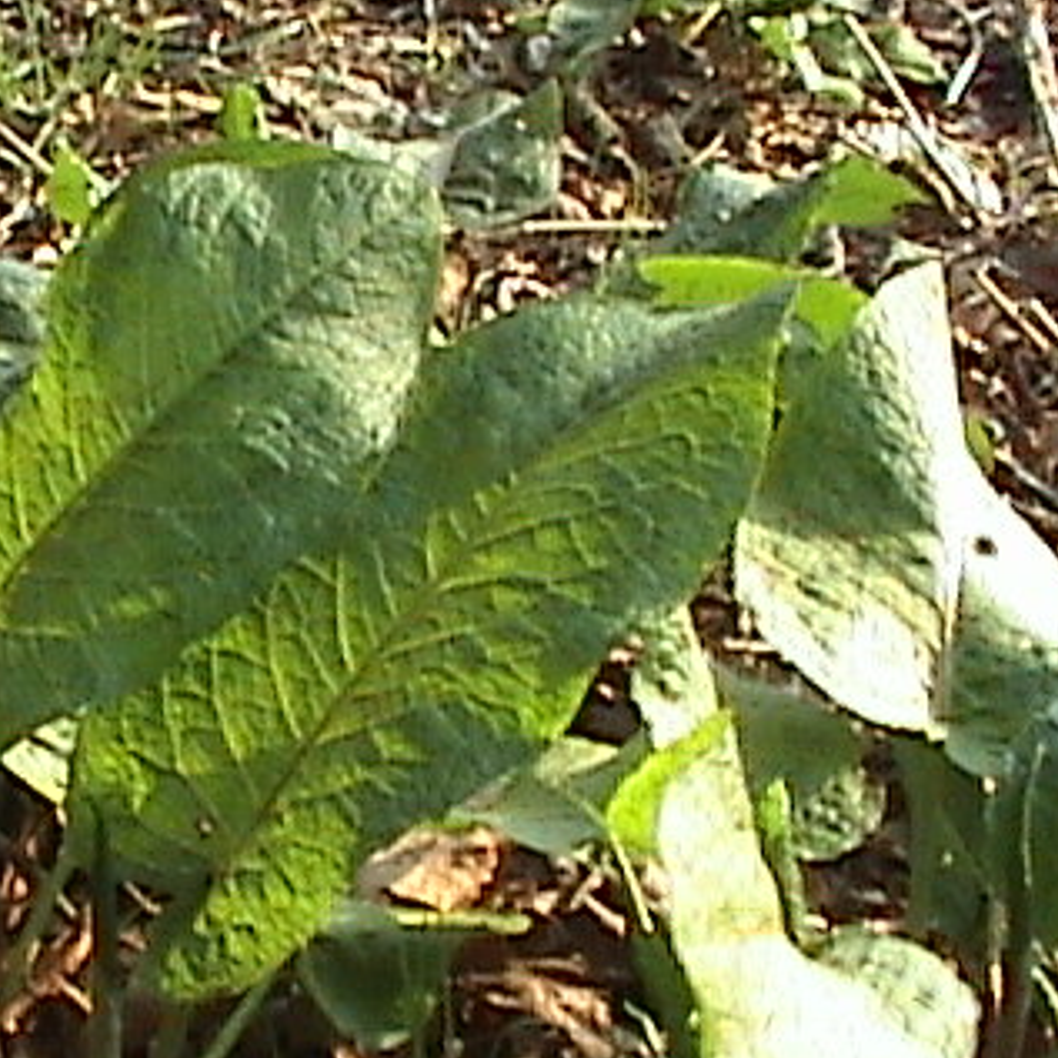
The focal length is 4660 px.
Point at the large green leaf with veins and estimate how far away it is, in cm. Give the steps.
Location: (432, 615)
Opposite edges: (165, 949), (779, 295)
Size in pixels = sqrt((779 - 165)^2 + (949 - 295)^2) = 897 px
Actual size: about 19.0 cm
Depth = focal length * actual size / size in pixels = 4660 * 19.0 / 897 = 98.7 cm
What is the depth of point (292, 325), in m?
0.994
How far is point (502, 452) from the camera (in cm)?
98.1
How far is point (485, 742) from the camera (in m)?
0.976
